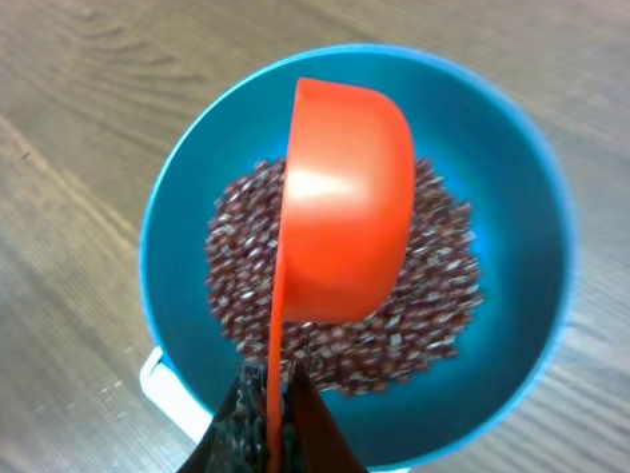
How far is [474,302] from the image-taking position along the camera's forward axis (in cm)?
20.3

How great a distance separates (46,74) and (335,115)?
359 mm

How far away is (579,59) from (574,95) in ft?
0.081

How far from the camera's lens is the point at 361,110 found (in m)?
0.105

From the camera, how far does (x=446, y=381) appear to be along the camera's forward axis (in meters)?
0.193

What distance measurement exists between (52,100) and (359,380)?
329 millimetres

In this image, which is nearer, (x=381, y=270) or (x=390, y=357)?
(x=381, y=270)

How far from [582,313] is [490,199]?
0.310 ft

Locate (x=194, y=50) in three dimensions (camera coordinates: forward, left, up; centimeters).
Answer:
(32.8, 9.4, 14.5)

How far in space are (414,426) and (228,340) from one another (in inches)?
3.53

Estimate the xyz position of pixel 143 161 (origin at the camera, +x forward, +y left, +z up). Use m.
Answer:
(0.314, 0.128, 0.056)

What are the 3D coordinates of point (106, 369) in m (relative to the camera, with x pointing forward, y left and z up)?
(0.281, 0.140, -0.089)

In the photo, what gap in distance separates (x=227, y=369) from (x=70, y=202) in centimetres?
21.2

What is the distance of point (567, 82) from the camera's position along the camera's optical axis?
271 mm

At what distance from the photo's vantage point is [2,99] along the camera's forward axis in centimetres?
35.4

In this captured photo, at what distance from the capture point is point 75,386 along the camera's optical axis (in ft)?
0.927

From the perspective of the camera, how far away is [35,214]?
1.050 feet

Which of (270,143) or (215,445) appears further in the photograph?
(270,143)

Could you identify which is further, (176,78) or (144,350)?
(176,78)

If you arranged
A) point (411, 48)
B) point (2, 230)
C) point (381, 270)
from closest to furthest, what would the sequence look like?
point (381, 270) → point (411, 48) → point (2, 230)

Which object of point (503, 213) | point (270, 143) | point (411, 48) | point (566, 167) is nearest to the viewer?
point (503, 213)

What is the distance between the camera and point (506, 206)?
0.636 ft

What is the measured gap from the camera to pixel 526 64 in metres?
0.278
